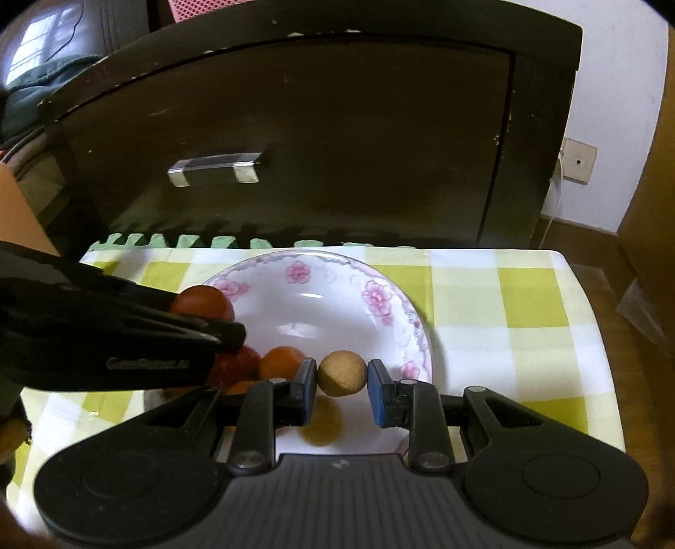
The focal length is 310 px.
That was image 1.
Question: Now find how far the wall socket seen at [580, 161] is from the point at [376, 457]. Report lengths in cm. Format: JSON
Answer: {"result_cm": 73}

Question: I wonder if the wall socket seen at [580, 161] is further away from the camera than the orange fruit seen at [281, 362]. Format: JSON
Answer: {"result": true}

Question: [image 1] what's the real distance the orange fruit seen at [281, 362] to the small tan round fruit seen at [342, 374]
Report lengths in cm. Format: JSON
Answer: {"result_cm": 5}

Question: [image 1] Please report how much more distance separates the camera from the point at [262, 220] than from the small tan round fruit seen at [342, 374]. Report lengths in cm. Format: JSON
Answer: {"result_cm": 15}

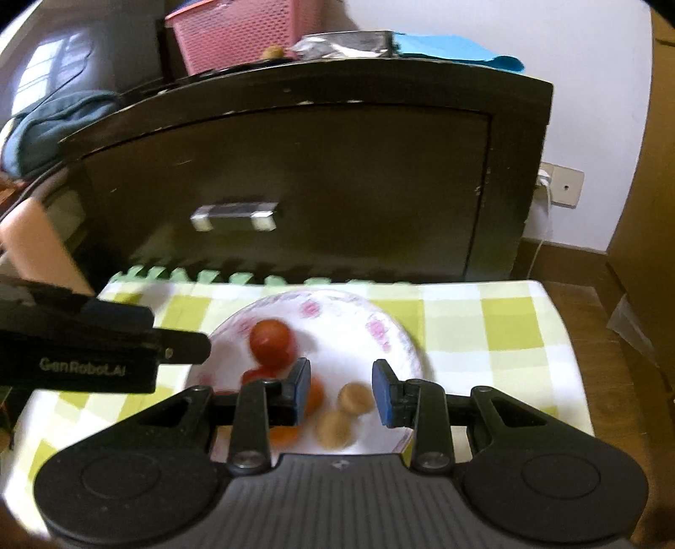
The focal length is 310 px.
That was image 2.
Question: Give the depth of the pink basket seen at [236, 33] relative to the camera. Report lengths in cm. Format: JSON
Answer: {"result_cm": 34}

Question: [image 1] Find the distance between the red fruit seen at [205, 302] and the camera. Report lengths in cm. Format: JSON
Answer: {"result_cm": 16}

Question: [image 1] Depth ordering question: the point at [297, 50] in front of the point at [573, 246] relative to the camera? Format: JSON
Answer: {"result": true}

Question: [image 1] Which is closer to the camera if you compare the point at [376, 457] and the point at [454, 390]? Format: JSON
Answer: {"result": "point at [376, 457]"}

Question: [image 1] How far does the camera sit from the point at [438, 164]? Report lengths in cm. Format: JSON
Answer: {"result_cm": 21}

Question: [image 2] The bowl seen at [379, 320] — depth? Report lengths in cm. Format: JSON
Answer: {"result_cm": 25}

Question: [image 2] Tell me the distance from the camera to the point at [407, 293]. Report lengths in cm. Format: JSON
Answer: {"result_cm": 30}

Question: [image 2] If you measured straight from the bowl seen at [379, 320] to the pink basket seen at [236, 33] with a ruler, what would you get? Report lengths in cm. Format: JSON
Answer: {"result_cm": 47}

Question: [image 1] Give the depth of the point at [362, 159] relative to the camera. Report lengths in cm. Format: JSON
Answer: {"result_cm": 22}

